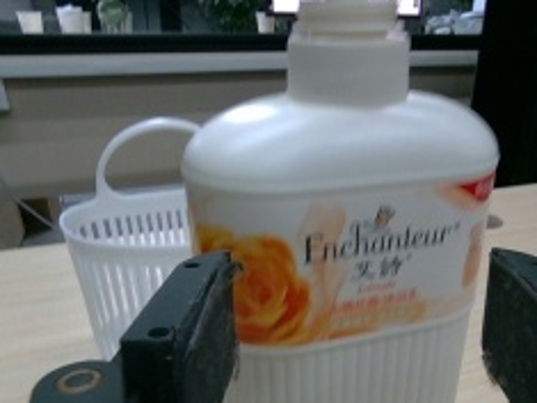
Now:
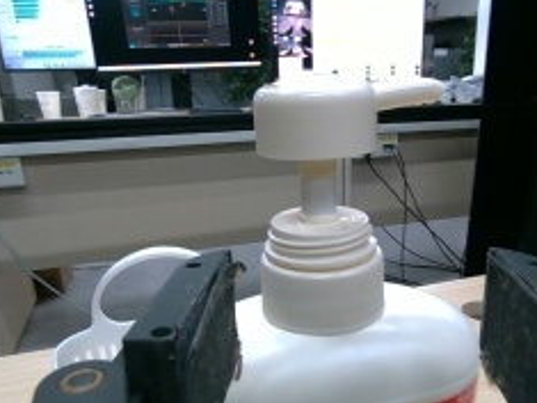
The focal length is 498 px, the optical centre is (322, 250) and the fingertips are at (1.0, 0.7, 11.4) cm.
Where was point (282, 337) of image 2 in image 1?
[306, 110]
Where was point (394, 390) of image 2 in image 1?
[418, 162]
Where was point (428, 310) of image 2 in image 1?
[449, 104]
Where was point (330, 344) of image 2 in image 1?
[354, 116]
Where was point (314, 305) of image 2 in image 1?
[338, 74]
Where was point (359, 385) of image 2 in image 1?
[384, 154]
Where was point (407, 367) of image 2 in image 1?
[432, 142]
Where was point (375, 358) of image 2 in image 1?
[399, 132]
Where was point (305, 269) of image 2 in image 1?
[330, 36]
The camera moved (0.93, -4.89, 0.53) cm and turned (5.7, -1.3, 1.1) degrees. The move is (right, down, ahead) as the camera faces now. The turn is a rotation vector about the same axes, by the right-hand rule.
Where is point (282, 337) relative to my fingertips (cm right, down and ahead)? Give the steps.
Match in image 1: (306, 110)
Lens distortion: small
Corrected for the turn = (306, 110) rotated by (-5.7, 1.3, -1.1) degrees = (315, 162)
Disparity in y = 162 - 337 = -175 px
Pixels from centre = 162 - 250 = -88 px
Depth = (focal length * move down - pixels from centre * move ahead) / disparity = (498 * (-4.89) - (-88) * 0.53) / (-175) = (-2435.22 - (-46.64)) / (-175) = -2388.58 / (-175) = 13.6 cm
Right of the camera = (x - centre x) * depth / focal length = (282 - 322) * 13.6 / 498 = -1.1 cm
Down from the camera = (y - centre y) * depth / focal length = (337 - 250) * 13.6 / 498 = 2.4 cm
From the fingertips = (right, down, depth) - fingertips = (-1.1, 2.4, 13.6) - (1.0, 0.7, 11.4) = (-2.1, 1.7, 2.2) cm
Between the fingers? no
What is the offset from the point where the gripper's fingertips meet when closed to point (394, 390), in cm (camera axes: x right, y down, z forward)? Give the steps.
Match in image 1: (418, 162)
Lens distortion: small
Corrected for the turn = (418, 162) rotated by (-5.7, 1.3, -1.1) degrees = (427, 210)
Disparity in y = 210 - 390 = -180 px
Pixels from centre = 210 - 250 = -40 px
Depth = (focal length * move down - pixels from centre * move ahead) / disparity = (498 * (-4.89) - (-40) * 0.53) / (-180) = (-2435.22 - (-21.2)) / (-180) = -2414.02 / (-180) = 13.4 cm
Right of the camera = (x - centre x) * depth / focal length = (394 - 322) * 13.4 / 498 = 1.9 cm
Down from the camera = (y - centre y) * depth / focal length = (390 - 250) * 13.4 / 498 = 3.8 cm
From the fingertips = (right, down, depth) - fingertips = (1.9, 3.8, 13.4) - (1.0, 0.7, 11.4) = (0.9, 3.1, 2.0) cm
Between the fingers? no
